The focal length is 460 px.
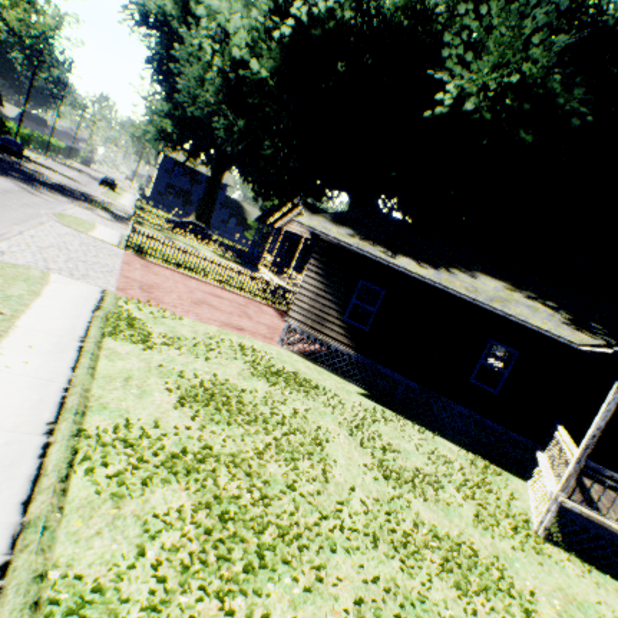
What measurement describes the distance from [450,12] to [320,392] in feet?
57.5

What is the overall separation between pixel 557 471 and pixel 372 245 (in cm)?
919

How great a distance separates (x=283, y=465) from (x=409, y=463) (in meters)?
3.98

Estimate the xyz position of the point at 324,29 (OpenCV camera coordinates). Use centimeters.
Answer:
(77, -1020, 1847)

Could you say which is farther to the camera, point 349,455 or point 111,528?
point 349,455

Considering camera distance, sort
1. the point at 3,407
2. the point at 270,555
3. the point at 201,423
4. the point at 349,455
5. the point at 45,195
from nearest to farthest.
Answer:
1. the point at 270,555
2. the point at 3,407
3. the point at 201,423
4. the point at 349,455
5. the point at 45,195

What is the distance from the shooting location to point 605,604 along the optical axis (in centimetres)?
740

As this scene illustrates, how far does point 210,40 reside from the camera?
26.6m

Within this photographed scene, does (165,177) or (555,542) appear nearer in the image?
(555,542)

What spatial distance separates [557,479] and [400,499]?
4.45 meters

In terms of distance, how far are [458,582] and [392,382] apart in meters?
9.74

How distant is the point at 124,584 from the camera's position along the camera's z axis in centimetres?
449

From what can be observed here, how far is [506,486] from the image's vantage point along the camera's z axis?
11883mm

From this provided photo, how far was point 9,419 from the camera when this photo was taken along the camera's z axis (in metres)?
6.45

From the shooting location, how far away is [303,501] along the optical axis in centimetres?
724

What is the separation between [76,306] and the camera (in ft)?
40.6

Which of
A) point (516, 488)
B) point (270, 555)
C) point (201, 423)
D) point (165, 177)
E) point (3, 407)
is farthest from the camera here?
point (165, 177)

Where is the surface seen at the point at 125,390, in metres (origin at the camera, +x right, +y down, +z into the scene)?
(-3.31, 1.57, 8.83)

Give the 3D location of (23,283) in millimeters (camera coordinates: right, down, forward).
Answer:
(-6905, -505, 12484)

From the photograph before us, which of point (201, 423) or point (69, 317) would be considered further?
point (69, 317)

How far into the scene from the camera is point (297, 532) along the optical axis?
6.22 metres

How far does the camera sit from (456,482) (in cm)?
1071

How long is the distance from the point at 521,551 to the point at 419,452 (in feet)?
12.9
